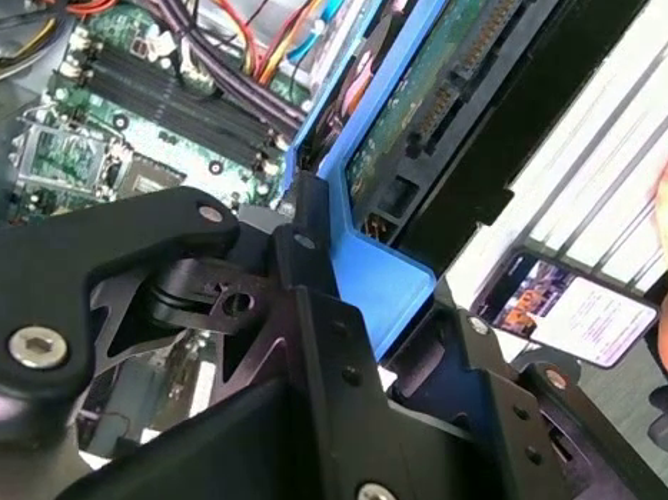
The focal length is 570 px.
measured depth of pixel (571,295)	501mm.
est. distance pixel (485,482) to pixel (509,282)	427mm.
pixel (12,495) z distance from camera	61mm.
pixel (205,422) vs pixel (509,282) closest	Pixel (205,422).
pixel (12,495) to pixel (50,153) straight line	404mm.
pixel (176,160) camera depth	422mm.
direct distance pixel (176,160)–pixel (571,295)	352mm.
nearer item, pixel (485,482) vs pixel (50,153)	Pixel (485,482).
